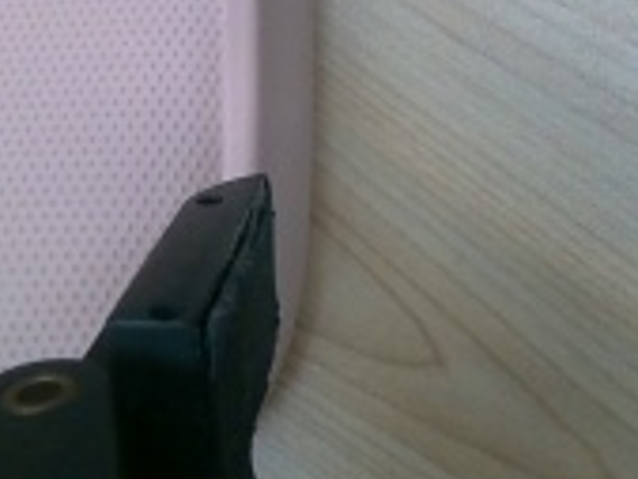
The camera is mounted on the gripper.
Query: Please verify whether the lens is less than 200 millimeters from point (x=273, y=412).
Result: Yes
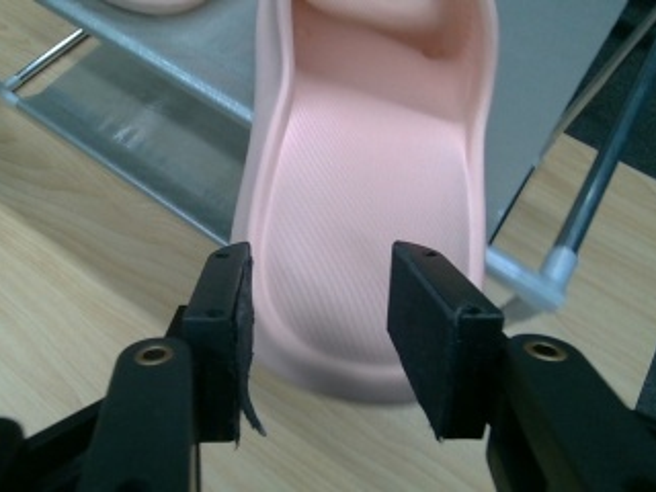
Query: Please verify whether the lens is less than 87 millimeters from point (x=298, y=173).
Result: No
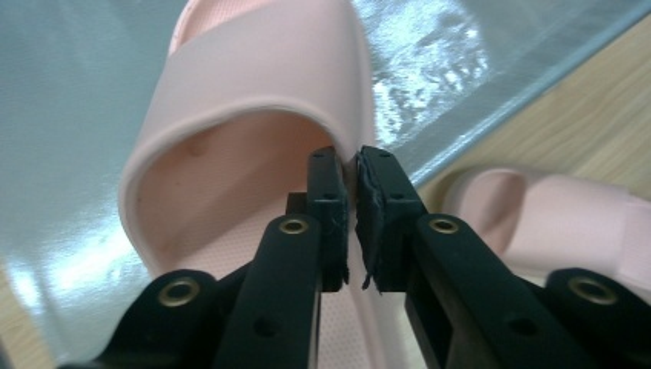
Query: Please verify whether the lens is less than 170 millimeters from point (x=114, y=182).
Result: No
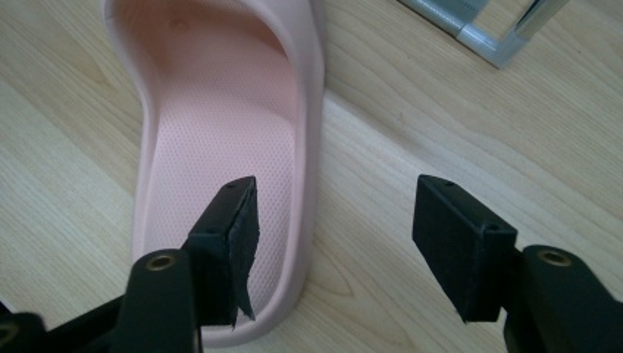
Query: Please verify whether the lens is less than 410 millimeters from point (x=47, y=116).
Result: Yes
